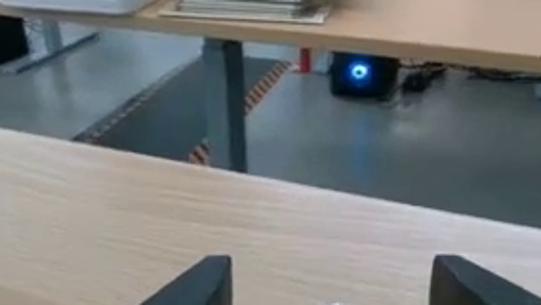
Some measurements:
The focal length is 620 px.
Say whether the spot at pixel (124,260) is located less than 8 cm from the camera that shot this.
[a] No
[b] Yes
a
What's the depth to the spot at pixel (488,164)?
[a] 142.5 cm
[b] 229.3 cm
b
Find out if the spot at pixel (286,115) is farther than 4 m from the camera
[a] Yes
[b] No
b
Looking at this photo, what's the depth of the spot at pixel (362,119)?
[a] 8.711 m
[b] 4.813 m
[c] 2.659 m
c
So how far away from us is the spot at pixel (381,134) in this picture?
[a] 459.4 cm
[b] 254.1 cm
b
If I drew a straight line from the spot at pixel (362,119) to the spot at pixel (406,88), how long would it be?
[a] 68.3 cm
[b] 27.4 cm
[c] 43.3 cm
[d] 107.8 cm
c
